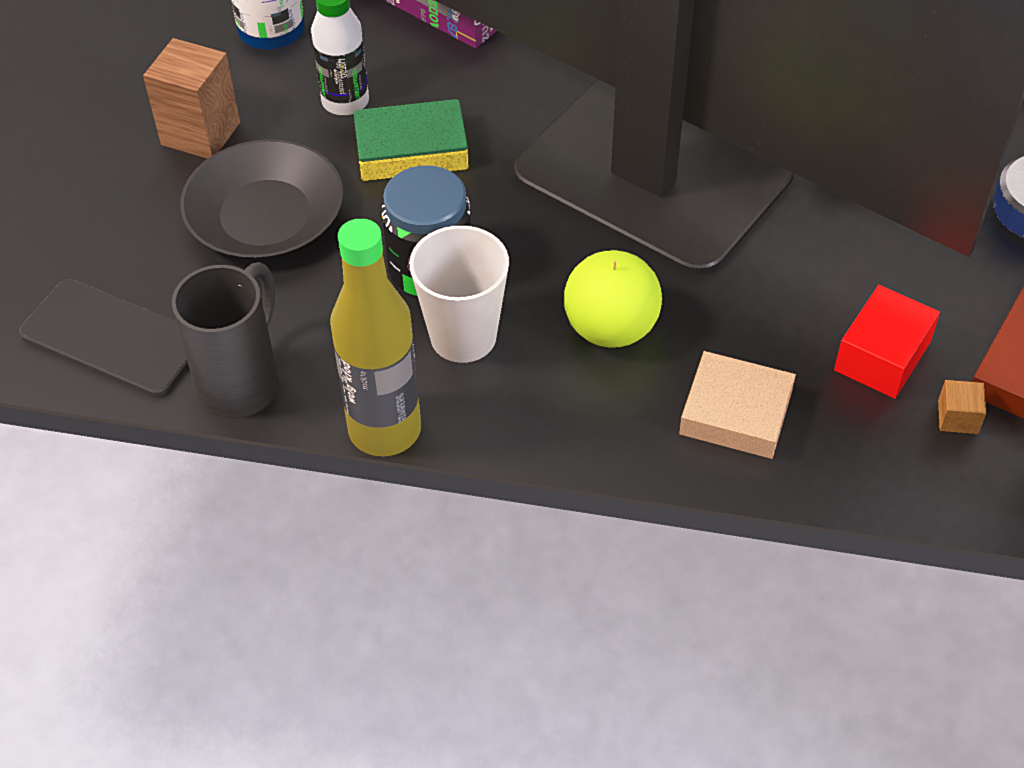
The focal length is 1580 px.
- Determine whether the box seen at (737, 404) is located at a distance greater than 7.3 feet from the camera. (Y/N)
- N.
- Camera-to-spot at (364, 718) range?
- 6.9 feet.
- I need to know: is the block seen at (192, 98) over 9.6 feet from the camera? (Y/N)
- N.
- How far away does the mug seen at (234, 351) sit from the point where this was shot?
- 4.0 feet.
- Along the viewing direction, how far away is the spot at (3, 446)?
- 7.8 feet.
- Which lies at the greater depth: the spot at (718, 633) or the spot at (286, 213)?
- The spot at (718, 633).
